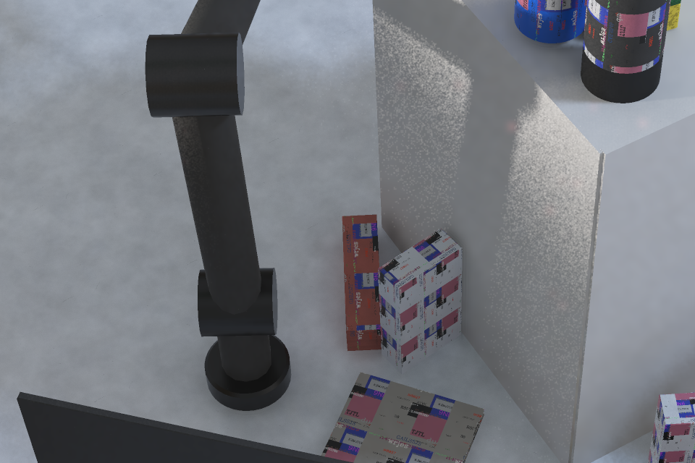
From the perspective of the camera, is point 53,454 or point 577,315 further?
point 577,315

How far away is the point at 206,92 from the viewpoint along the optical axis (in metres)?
1.647

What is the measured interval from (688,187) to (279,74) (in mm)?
884

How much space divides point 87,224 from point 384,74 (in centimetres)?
50.3

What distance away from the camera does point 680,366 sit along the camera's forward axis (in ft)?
6.597

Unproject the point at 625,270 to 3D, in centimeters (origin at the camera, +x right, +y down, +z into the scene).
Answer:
(28.4, 4.0, 179.7)

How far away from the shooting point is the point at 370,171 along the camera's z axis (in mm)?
2371

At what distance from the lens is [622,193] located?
5.553 ft

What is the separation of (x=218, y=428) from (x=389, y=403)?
208 mm

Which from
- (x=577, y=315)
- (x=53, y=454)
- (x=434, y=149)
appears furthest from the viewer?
(x=434, y=149)

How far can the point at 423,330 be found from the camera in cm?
212.3

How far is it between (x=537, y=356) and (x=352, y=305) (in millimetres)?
282

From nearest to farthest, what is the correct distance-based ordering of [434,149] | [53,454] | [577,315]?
[53,454] < [577,315] < [434,149]

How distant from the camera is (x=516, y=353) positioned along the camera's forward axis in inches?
80.65

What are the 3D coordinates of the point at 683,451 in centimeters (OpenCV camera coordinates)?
(36.4, 23.8, 190.8)

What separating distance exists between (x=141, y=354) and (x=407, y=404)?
13.47 inches

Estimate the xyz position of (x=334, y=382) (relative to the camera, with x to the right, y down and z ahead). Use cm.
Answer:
(-1.5, 18.5, 215.2)

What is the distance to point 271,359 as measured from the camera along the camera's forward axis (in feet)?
7.004

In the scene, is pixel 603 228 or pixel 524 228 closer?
pixel 603 228

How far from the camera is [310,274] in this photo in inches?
89.04

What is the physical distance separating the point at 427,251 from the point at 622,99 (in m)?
0.448

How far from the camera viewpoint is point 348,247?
7.331ft
